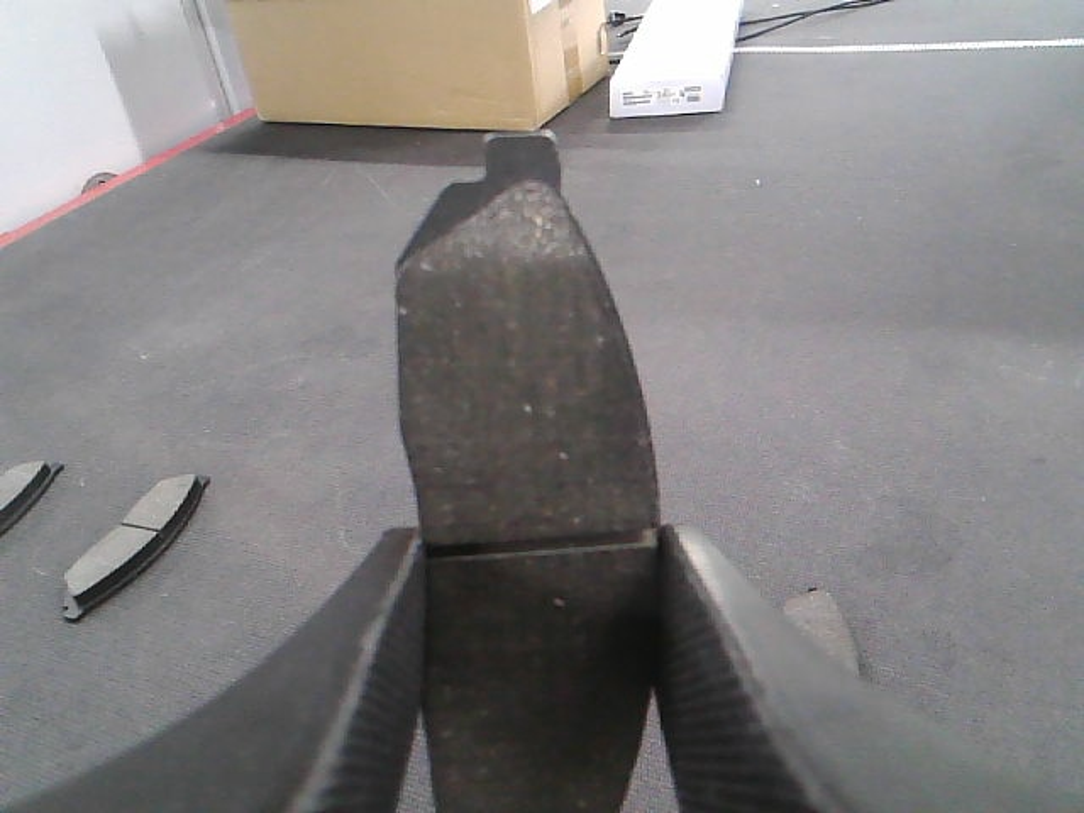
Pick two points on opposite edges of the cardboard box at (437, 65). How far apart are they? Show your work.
Physical size ~ 50.9 cm
Edge pixels: (244, 65), (607, 65)
Size in the image = 607 - 244 = 363 px
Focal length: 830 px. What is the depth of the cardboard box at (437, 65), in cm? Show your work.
Distance = focal length * physical size / size in the image = 830 * 50.9 / 363 = 116.4 cm
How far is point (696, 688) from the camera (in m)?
0.097
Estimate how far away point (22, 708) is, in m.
0.419
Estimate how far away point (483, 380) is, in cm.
11.6
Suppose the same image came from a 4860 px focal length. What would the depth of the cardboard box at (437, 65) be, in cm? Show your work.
Distance = focal length * physical size / size in the image = 4860 * 50.9 / 363 = 681.5 cm
